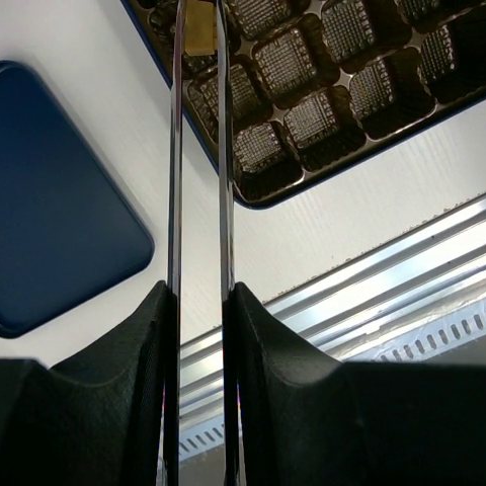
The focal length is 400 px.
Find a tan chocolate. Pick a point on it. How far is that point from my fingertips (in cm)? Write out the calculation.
Where the fingertips would meet: at (200, 294), depth ≈ 14.9 cm
Tan chocolate: at (199, 35), depth ≈ 13.7 cm
Forward = object depth − fingertip depth = 13.7 − 14.9 = -1.2 cm
Right of the fingertips ≈ 0.0 cm
Down from the fingertips ≈ -9.1 cm
Distance = √(forward² + right² + down²) = √((-1.2)² + 0.0² + (-9.1)²) = 9.2 cm
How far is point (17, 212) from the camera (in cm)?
32.9
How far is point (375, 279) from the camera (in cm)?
34.5
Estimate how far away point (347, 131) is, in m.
0.269
